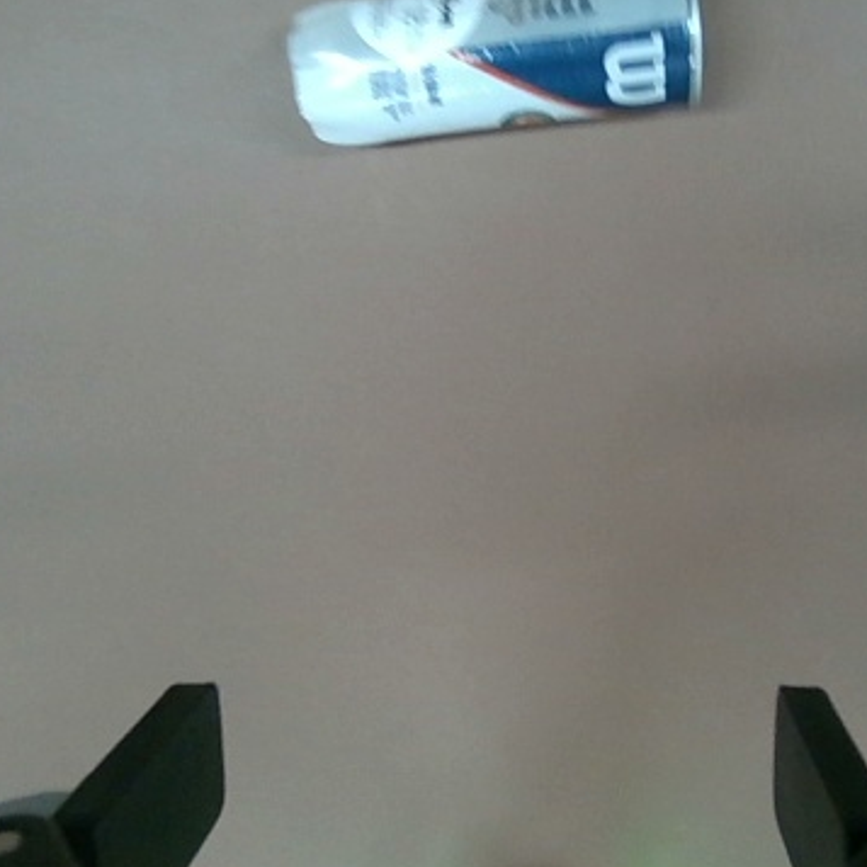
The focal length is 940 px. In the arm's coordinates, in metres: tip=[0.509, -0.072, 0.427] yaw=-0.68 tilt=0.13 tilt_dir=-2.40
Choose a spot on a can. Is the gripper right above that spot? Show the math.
Can: at (581, 44)
Spot straight below the gripper: (555, 333)
Gap right in the image: about 0.018 m
Gap up in the image: about 0.160 m
Image right, in the arm's axes = (cos(yaw), sin(yaw)) = (cos(-0.68), sin(-0.68)) = (0.778, -0.629)
Image up, in the arm's axes = (-sin(yaw), cos(yaw)) = (0.629, 0.778)
Move = gap right * image right + gap up * image up = 0.018 * (0.778, -0.629) + 0.160 * (0.629, 0.778) = (0.115, 0.113) m
Goal = tip + move = (0.509, -0.072) + (0.115, 0.113) = (0.624, 0.041) m
Distance to move = sqrt(0.115^2 + 0.113^2) = 0.161 m
Lined up (within 0.02 m)? 0.161 >= 0.02, so no
